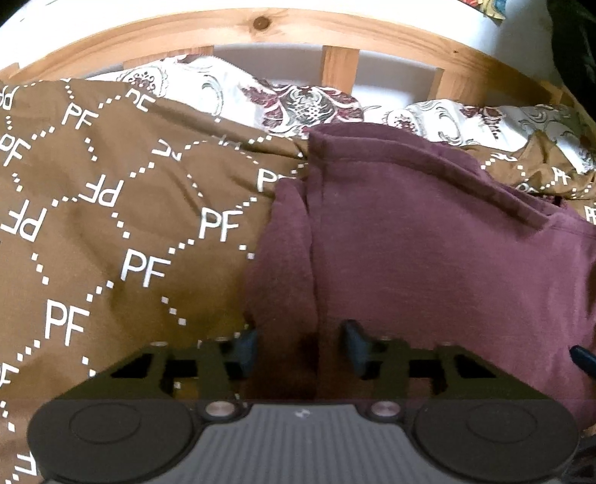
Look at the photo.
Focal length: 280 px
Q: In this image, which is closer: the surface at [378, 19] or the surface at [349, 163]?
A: The surface at [349, 163] is closest.
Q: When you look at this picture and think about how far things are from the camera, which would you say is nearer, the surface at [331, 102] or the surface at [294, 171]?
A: The surface at [294, 171] is closer to the camera.
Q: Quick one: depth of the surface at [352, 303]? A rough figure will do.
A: 164 millimetres.
